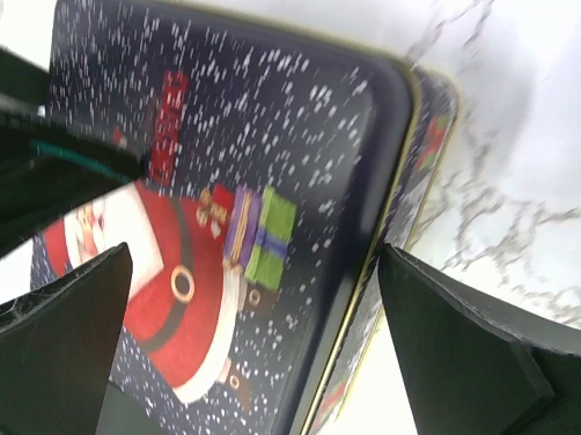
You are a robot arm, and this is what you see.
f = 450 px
The distance between the lens and pixel column 424, row 282 is 11.4 centimetres.
From where the picture was taken, pixel column 310, row 12 is about 19.3 centimetres away.
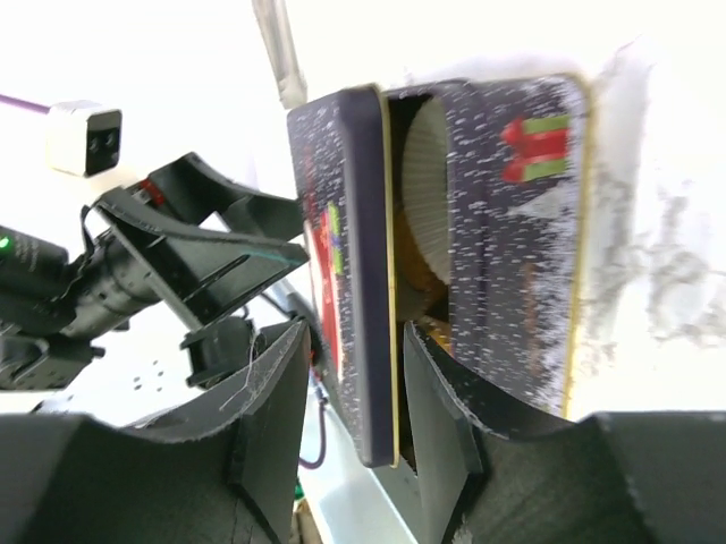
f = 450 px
The distance between the lens and pixel column 140, row 249 is 25.8 centimetres.
From where the picture was taken, pixel column 505, row 311 is about 15.2 centimetres away.
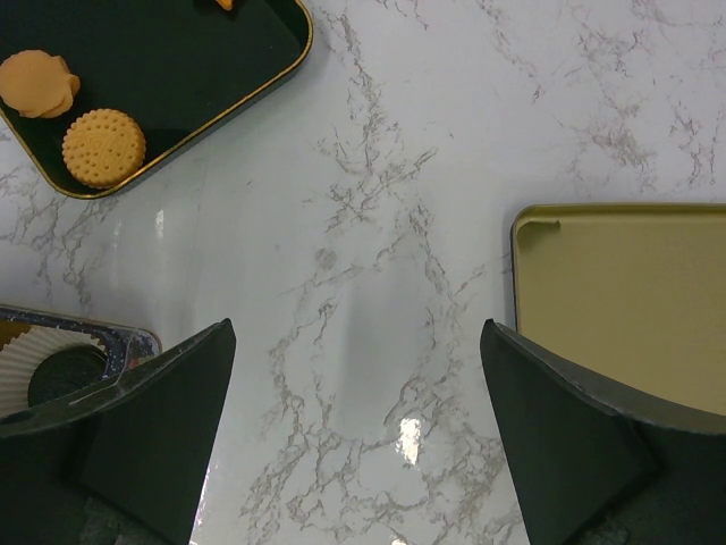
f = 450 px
The distance between the lens and pixel column 705, row 328 is 26.1 centimetres.
From where the picture was taken, pixel column 541, row 123 is about 28.3 centimetres away.
